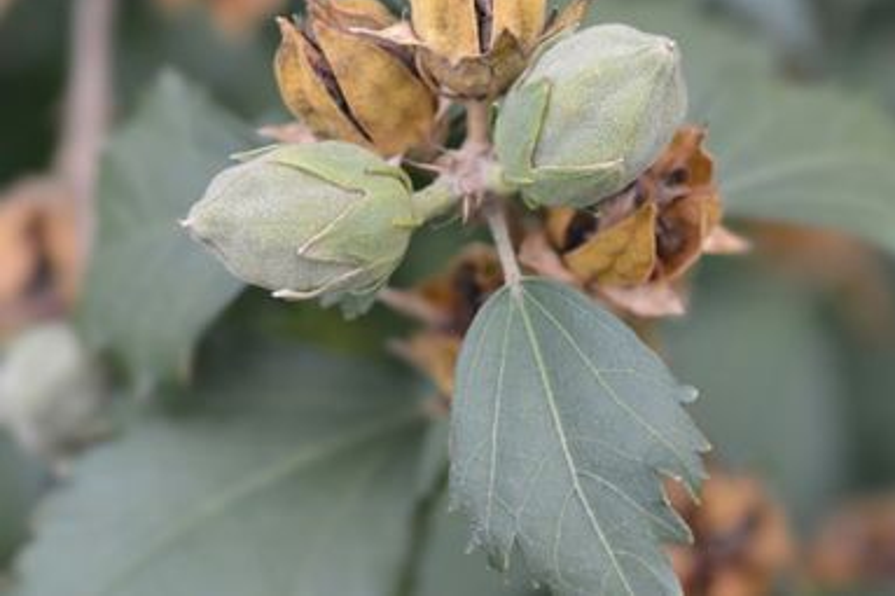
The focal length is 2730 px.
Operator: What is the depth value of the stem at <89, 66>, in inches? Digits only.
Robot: 14.7
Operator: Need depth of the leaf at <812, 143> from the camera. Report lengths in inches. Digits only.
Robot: 12.7
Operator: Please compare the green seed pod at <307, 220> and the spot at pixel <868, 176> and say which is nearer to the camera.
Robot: green seed pod at <307, 220>
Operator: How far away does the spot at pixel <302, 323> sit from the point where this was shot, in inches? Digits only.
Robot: 12.1
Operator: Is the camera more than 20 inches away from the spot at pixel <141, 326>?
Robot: No.
